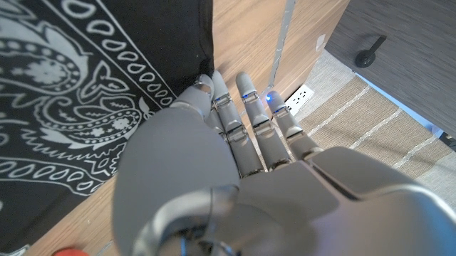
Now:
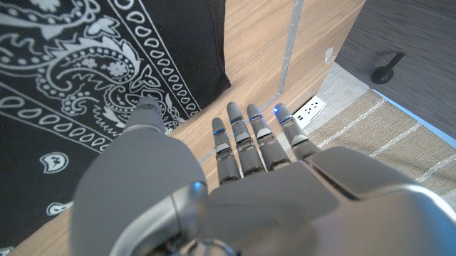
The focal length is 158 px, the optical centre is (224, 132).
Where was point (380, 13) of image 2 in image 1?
out of view
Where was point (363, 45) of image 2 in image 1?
[348, 27]
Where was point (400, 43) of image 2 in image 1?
[383, 25]
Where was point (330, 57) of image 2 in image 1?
[321, 44]
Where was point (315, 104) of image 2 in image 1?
[303, 93]
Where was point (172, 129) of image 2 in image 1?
hidden
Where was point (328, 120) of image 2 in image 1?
[315, 108]
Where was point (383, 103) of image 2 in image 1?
[368, 90]
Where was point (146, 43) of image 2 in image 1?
moved
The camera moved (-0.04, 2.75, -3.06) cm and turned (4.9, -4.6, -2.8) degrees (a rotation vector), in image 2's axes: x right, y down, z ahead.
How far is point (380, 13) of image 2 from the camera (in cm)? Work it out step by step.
Same point in image 1: out of view, so can't triangulate
Depth: about 91.0 cm
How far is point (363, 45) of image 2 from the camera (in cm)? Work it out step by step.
Same point in image 1: (348, 27)
Lens distortion: small, but non-square pixels can throw off triangulation
Depth: about 96.6 cm
